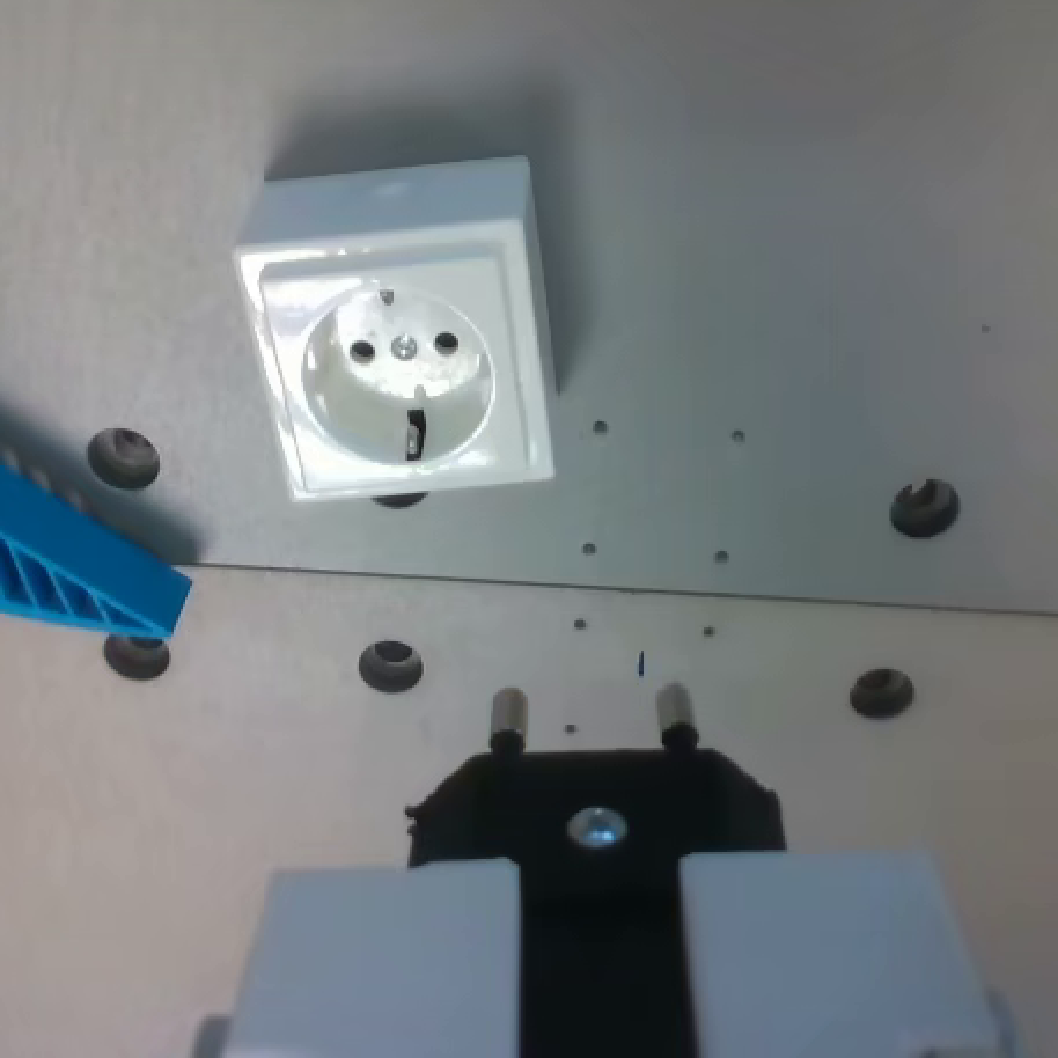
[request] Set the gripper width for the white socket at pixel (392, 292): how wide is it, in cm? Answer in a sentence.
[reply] I'd put it at 6.1 centimetres.
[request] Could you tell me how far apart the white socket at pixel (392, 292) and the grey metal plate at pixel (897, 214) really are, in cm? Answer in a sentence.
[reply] It's about 12.4 centimetres.
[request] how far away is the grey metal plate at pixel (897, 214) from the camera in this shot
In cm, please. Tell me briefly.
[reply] About 33.7 centimetres.
